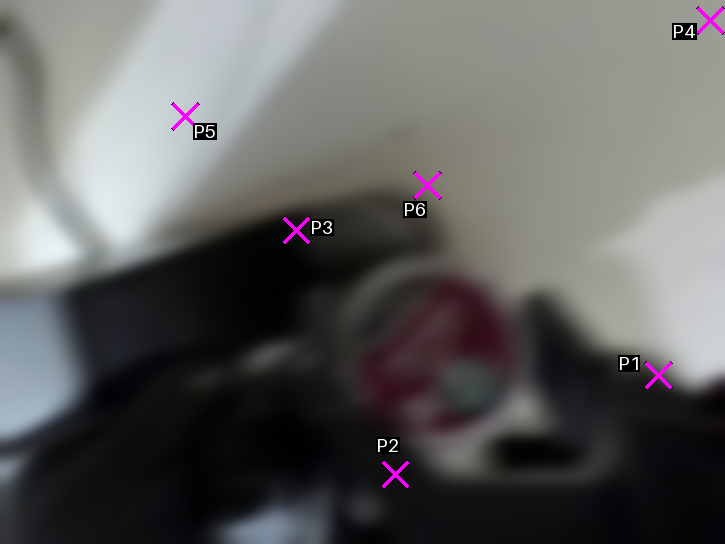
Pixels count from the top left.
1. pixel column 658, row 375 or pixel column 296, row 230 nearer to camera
pixel column 658, row 375
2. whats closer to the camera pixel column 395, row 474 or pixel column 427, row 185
pixel column 395, row 474
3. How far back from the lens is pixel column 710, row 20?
48 centimetres
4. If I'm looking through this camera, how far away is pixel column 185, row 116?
67 centimetres
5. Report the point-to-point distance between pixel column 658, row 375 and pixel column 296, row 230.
51 centimetres
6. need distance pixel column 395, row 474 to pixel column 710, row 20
51 centimetres
